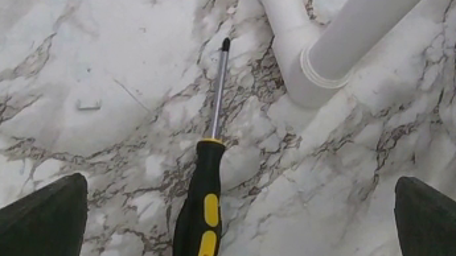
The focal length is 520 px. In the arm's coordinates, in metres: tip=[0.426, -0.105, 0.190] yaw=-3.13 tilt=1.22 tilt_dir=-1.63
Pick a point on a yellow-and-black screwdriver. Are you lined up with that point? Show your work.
Yellow-and-black screwdriver: at (198, 222)
Spot straight below the gripper: (203, 245)
Offset right in the picture: about -0.004 m
Offset up in the picture: about 0.013 m
Picture right, in the arm's axes = (cos(yaw), sin(yaw)) = (cos(-3.13), sin(-3.13)) = (-1.000, -0.012)
Picture up, in the arm's axes = (-sin(yaw), cos(yaw)) = (0.012, -1.000)
Move = offset right * picture right + offset up * picture up = -0.004 * (-1.000, -0.012) + 0.013 * (0.012, -1.000) = (0.004, -0.013) m
New position = tip + move = (0.426, -0.105) + (0.004, -0.013) = (0.430, -0.118) m
Length of the move = sqrt(0.004^2 + (-0.013)^2) = 0.014 m
Lined up (within 0.02 m)? 0.014 < 0.02, so yes
